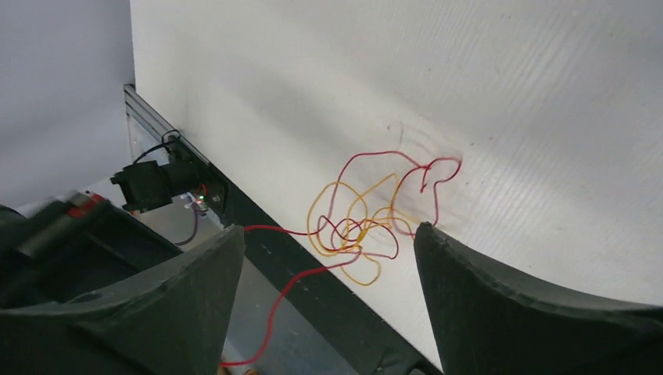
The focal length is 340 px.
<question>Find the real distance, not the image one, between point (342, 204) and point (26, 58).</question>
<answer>About 663 mm.</answer>
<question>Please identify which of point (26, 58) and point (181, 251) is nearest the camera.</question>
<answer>Point (181, 251).</answer>
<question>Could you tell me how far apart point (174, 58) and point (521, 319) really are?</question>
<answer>About 650 mm.</answer>
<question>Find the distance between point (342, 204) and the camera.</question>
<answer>About 424 mm.</answer>
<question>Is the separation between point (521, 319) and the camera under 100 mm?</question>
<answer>Yes.</answer>
